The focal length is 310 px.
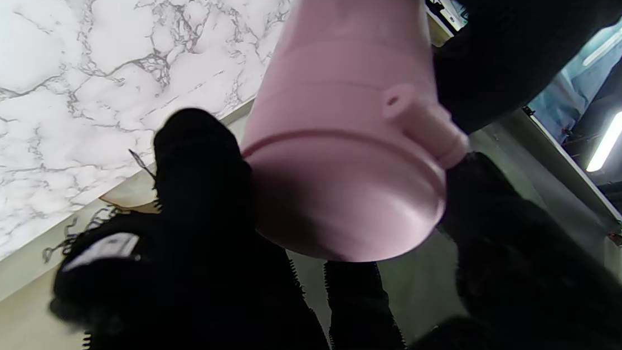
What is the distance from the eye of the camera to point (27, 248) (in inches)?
17.06

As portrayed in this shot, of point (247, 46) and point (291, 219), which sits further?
point (247, 46)

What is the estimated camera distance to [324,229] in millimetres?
92

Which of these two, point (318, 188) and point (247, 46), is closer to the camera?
point (318, 188)

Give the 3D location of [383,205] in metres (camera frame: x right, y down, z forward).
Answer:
(0.020, 0.008, 0.085)

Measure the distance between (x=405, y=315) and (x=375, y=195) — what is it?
71.6 cm

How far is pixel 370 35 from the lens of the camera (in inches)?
4.15

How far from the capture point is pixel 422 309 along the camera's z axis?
2.360 feet

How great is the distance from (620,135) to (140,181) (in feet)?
14.036

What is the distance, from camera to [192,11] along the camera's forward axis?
0.835ft

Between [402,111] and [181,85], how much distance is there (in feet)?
1.052

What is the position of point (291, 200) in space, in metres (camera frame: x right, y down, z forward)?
(-0.006, 0.007, 0.088)

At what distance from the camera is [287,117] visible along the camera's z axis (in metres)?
0.087

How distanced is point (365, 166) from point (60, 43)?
227mm

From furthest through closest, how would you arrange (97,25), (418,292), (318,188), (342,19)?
(418,292) → (97,25) → (342,19) → (318,188)

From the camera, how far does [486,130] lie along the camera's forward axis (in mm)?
1066

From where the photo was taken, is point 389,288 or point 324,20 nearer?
point 324,20

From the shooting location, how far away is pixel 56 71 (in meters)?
0.203

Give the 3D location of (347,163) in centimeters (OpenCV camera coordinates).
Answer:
(0.9, -0.3, 8.0)

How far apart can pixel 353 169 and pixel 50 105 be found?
263 mm

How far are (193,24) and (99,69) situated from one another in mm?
91

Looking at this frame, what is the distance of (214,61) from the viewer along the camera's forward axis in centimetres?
34.8

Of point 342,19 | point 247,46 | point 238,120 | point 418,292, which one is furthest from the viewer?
point 418,292
